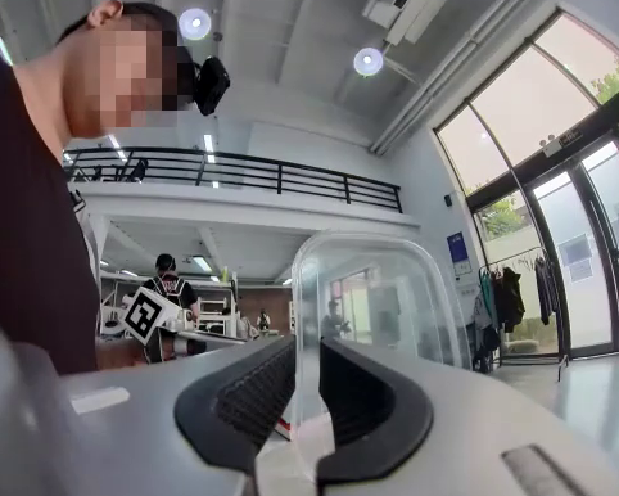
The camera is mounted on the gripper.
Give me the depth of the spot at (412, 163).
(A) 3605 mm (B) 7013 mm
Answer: A
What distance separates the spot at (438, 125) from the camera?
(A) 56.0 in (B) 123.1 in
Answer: B
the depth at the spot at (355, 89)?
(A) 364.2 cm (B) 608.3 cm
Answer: A
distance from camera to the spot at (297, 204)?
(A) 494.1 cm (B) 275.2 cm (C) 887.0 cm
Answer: B
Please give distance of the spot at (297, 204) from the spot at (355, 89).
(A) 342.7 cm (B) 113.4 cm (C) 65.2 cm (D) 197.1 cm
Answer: A
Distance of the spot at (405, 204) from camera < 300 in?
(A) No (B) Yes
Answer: B
